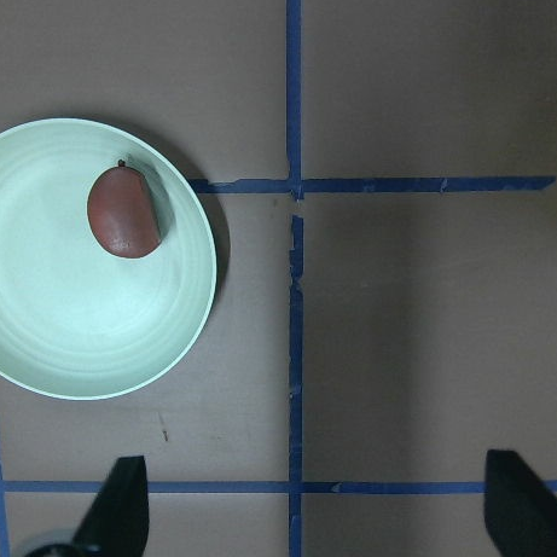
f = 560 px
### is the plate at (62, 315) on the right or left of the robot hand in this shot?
left

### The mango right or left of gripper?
left

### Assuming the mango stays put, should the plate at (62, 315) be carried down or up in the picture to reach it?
up

